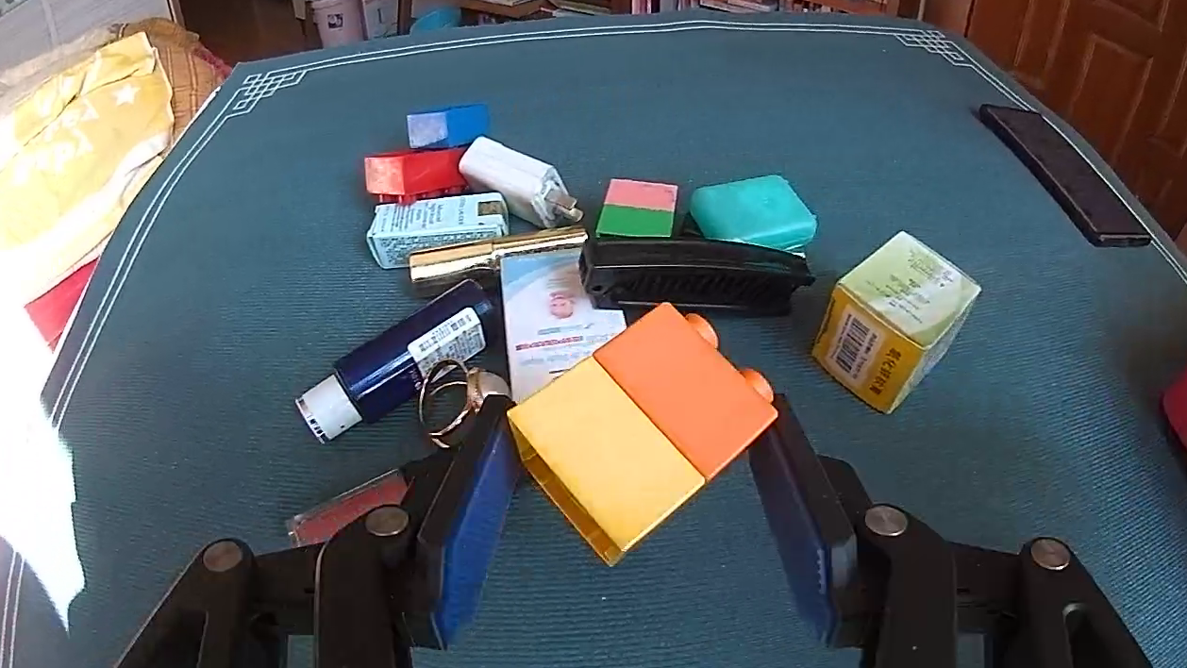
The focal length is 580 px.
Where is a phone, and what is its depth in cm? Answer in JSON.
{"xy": [1051, 157], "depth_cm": 34.7}
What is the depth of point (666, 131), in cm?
36.5
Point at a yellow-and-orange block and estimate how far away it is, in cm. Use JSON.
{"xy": [626, 433], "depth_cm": 9.6}
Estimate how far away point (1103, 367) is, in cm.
22.1
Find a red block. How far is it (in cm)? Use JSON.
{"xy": [401, 178], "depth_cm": 26.3}
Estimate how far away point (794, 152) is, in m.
0.351
